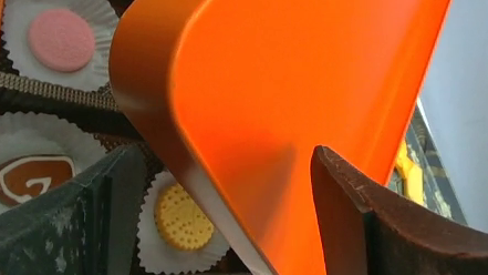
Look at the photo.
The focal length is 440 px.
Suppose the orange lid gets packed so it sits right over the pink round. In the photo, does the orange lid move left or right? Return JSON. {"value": "left"}
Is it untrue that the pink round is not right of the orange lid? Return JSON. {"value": "no"}
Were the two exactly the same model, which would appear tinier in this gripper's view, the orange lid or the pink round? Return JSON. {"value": "the pink round"}
